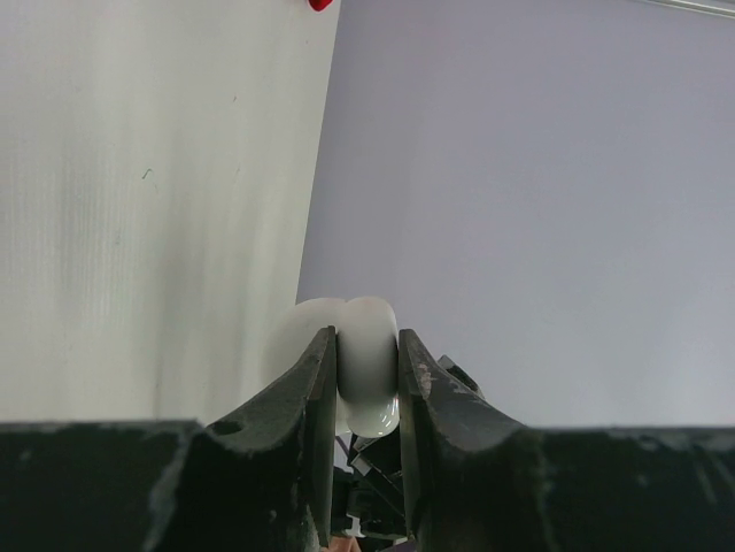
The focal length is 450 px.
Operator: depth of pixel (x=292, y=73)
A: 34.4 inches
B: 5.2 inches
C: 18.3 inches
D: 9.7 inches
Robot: C
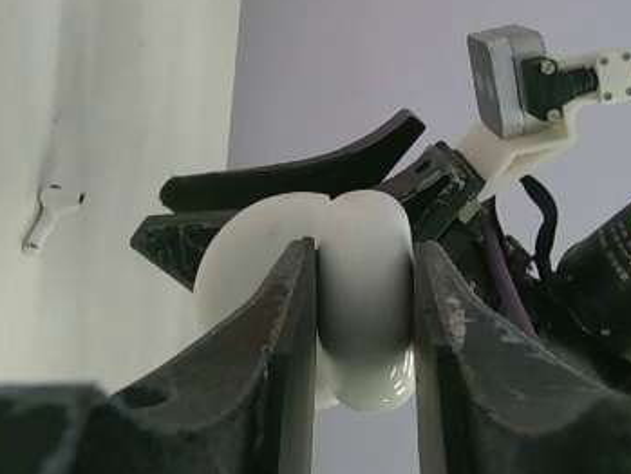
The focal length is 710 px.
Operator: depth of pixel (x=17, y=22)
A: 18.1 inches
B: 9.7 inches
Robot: B
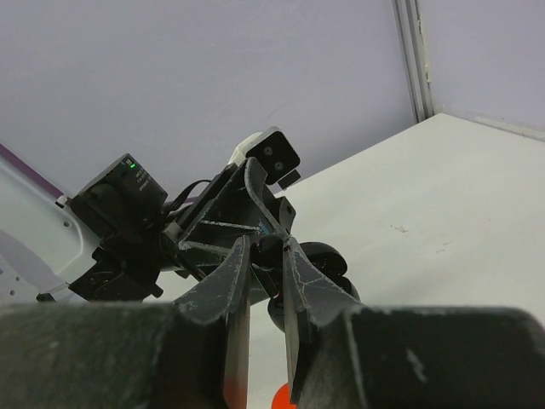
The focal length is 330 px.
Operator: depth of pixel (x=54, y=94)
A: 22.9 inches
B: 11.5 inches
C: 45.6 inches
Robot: A
